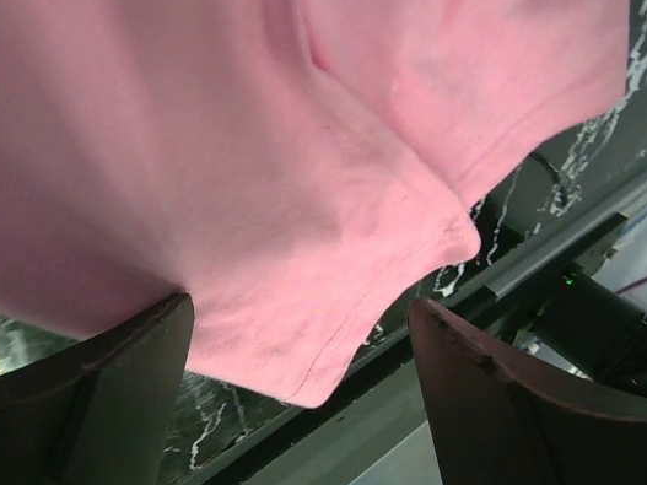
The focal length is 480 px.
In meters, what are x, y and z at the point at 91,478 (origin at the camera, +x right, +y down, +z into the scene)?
(-0.041, 0.042, 0.082)

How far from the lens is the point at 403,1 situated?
0.440 ft

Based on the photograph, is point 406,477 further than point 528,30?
Yes

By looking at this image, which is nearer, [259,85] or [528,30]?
[259,85]

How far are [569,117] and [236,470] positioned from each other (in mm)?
239

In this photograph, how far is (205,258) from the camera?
14.1cm

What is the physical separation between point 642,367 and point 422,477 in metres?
0.291

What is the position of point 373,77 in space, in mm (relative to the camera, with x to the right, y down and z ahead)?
(15, -49, 144)

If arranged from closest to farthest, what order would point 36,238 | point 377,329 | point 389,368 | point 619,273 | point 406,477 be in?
1. point 36,238
2. point 377,329
3. point 389,368
4. point 406,477
5. point 619,273

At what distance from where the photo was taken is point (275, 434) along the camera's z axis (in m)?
0.260

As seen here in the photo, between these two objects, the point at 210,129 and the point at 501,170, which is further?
the point at 501,170

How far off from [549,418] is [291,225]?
0.333 ft

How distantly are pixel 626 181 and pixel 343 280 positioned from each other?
314mm

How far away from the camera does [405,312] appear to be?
26.2 centimetres

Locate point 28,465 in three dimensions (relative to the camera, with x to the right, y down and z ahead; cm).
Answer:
(-4.1, 3.1, 6.3)

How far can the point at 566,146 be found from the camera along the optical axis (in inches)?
10.75

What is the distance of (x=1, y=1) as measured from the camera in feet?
0.263

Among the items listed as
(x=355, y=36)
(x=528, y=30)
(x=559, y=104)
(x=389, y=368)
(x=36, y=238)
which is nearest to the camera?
(x=36, y=238)

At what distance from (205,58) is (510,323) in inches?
12.47

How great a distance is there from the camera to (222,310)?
0.157m

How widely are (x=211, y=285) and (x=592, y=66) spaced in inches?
7.11

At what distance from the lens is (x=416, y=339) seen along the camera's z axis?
0.460 ft

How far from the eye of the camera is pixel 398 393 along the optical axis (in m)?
0.323
